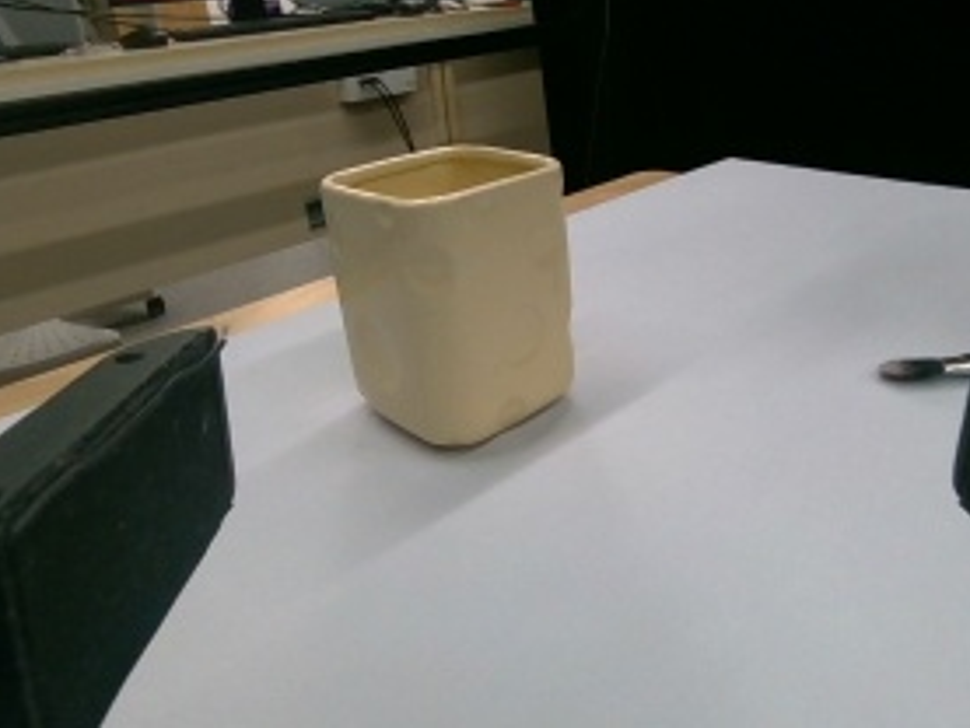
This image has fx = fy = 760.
physical length of the cup ... 13.7 cm.
